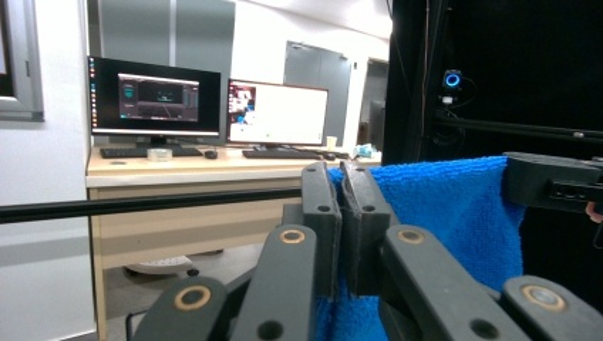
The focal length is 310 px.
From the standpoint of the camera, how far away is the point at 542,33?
3.882ft

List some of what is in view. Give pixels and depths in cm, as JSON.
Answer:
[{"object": "blue cloth", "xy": [440, 213], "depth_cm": 15.1}]

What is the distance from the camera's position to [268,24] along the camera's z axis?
4271 mm

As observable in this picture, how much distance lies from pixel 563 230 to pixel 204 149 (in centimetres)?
162.0

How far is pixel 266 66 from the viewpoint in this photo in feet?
14.42

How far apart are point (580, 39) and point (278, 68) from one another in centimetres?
379.8

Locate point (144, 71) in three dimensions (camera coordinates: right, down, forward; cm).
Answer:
(-76.4, -48.1, 148.8)

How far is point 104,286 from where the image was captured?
124.7 cm

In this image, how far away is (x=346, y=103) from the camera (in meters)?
5.35

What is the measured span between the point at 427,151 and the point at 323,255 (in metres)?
1.60

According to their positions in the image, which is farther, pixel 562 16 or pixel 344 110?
pixel 344 110

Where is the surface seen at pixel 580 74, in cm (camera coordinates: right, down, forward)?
(99.5, -34.4, 109.4)

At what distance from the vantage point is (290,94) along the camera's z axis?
1.84 metres

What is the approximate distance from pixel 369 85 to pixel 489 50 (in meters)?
4.34

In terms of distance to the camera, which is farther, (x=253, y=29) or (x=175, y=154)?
(x=253, y=29)

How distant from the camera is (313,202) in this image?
8.4 centimetres

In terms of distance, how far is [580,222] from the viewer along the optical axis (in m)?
1.11

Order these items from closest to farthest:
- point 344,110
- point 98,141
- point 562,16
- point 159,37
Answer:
point 562,16
point 98,141
point 159,37
point 344,110
